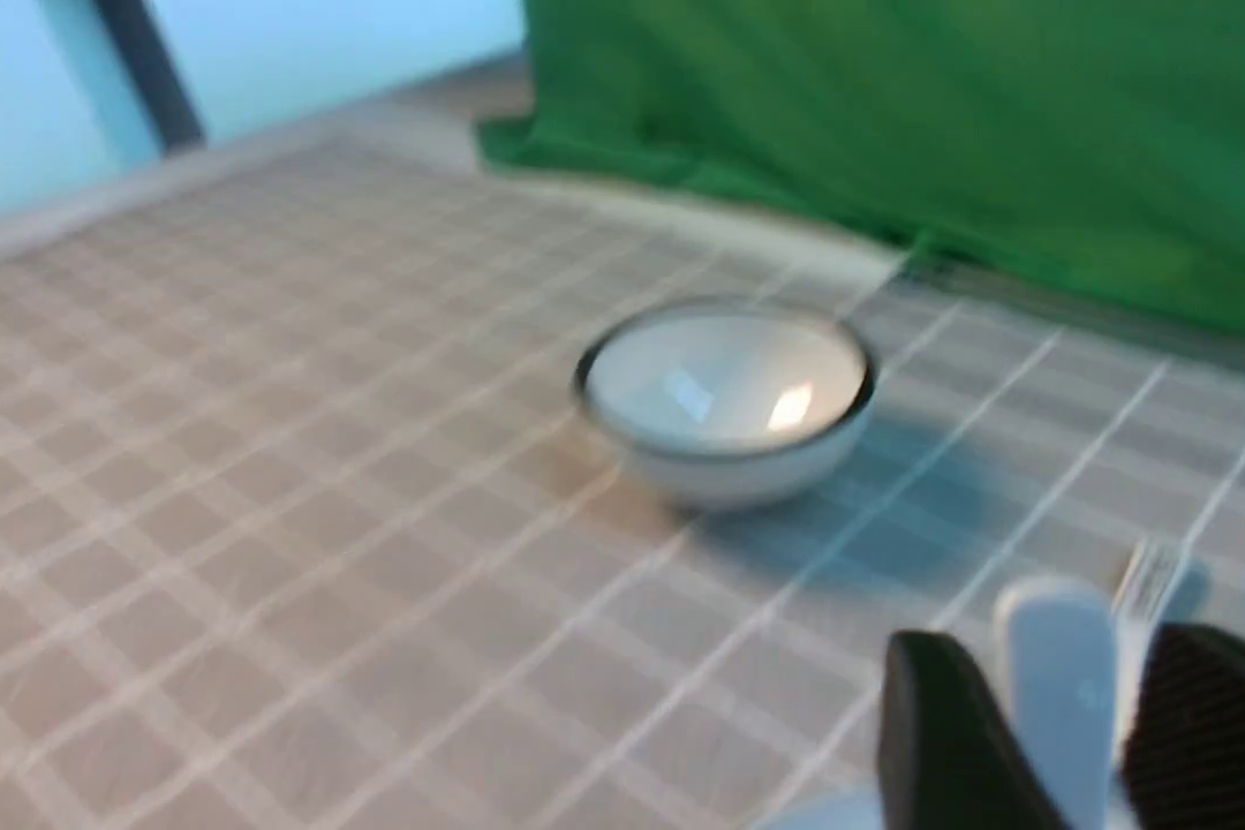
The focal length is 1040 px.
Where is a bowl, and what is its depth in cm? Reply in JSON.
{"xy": [724, 384], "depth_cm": 41.8}
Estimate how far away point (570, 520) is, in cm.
39.6
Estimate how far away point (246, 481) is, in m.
0.429
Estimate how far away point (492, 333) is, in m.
0.507
